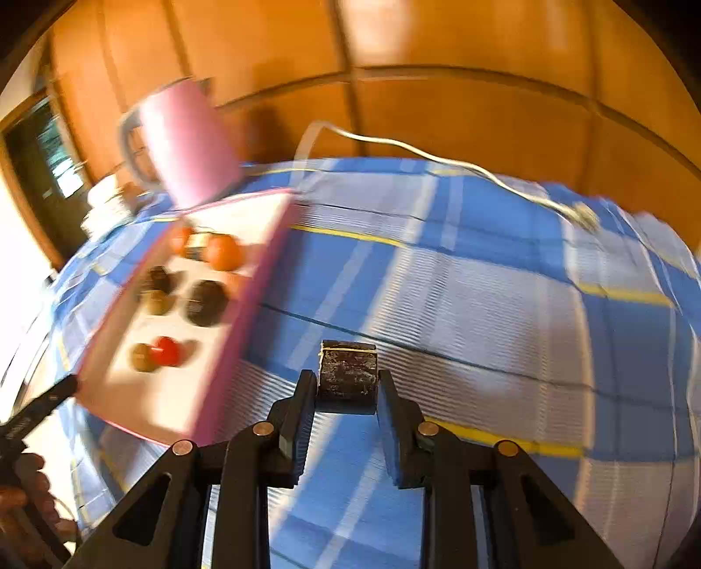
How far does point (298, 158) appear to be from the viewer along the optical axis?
1.530ft

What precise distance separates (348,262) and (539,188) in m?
0.32

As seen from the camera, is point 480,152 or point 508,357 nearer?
point 508,357

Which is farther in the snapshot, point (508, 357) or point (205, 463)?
point (508, 357)

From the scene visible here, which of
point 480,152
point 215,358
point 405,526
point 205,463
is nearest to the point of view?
point 205,463

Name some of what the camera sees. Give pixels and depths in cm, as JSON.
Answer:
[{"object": "tray", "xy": [246, 307], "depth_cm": 19.6}]

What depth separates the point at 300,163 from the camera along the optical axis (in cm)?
42.5

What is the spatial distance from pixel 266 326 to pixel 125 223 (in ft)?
2.28

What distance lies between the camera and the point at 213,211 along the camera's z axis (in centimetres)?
32.8

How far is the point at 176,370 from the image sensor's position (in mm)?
184

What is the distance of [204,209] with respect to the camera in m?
0.33

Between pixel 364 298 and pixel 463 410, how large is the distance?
0.372ft

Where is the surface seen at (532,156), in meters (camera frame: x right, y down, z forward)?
(0.286, -0.226, 0.289)

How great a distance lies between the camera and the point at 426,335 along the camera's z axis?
0.598 ft

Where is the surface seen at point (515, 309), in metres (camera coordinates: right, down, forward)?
(0.134, 0.004, 0.181)

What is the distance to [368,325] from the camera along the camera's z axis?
195 mm

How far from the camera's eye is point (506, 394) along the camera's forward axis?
142mm

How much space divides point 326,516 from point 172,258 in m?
0.34
